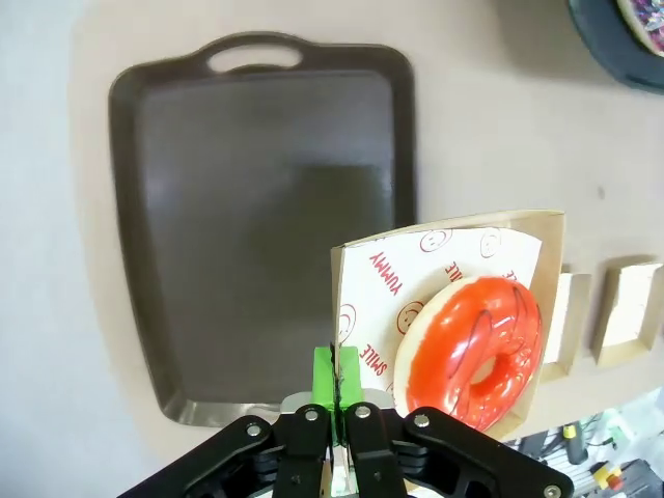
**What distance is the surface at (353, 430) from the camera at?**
9.7 cm

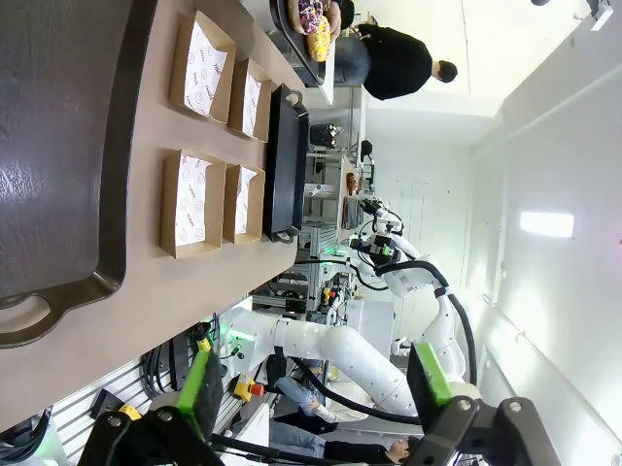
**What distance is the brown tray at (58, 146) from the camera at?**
25.7 cm

